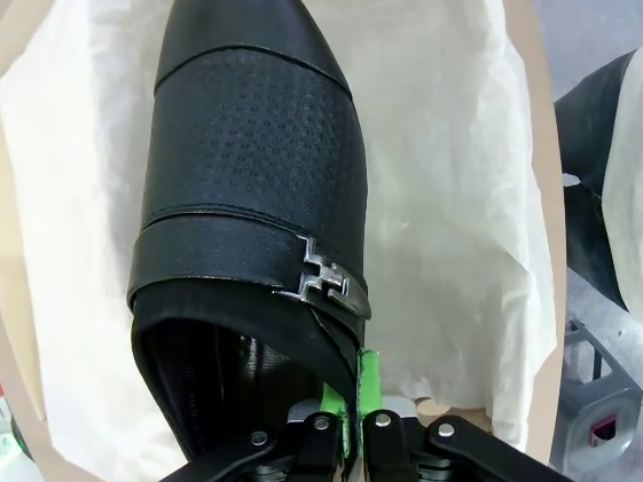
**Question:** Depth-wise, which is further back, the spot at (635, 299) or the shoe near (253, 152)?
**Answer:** The spot at (635, 299) is deeper.

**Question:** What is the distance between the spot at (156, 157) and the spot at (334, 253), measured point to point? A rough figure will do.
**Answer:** About 3 inches apart.

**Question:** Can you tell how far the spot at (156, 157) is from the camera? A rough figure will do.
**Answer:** About 5 inches.

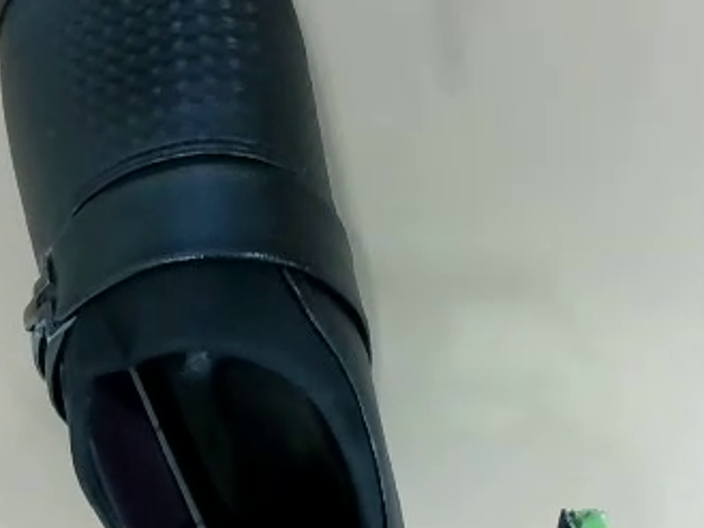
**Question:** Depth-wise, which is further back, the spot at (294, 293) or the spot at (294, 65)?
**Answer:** The spot at (294, 65) is deeper.

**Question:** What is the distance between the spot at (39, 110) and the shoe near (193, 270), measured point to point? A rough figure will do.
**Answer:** About 3 inches apart.

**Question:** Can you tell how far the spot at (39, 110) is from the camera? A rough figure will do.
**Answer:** About 7 inches.

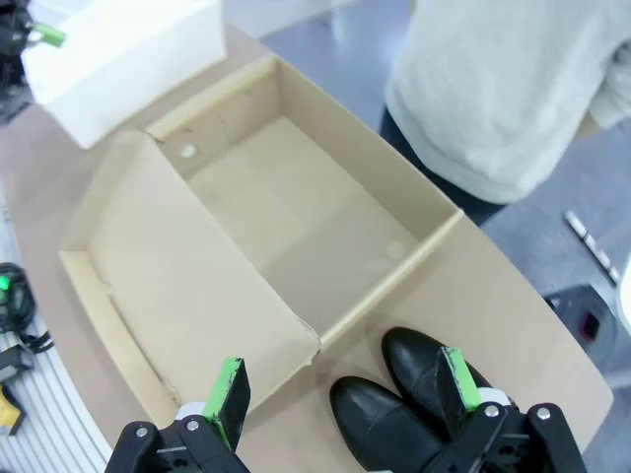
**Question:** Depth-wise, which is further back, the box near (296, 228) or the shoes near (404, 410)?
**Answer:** The box is deeper.

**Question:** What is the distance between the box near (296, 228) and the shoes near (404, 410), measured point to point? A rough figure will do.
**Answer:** About 11 inches apart.

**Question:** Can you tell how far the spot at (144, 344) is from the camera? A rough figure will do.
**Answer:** About 17 inches.

